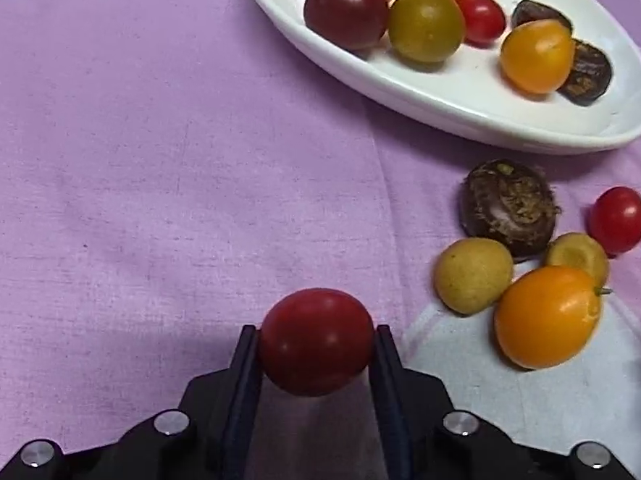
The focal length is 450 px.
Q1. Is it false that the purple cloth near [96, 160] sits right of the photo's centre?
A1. Yes

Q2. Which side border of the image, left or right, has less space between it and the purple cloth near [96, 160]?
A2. Left

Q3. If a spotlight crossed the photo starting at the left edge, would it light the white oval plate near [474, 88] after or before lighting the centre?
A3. After

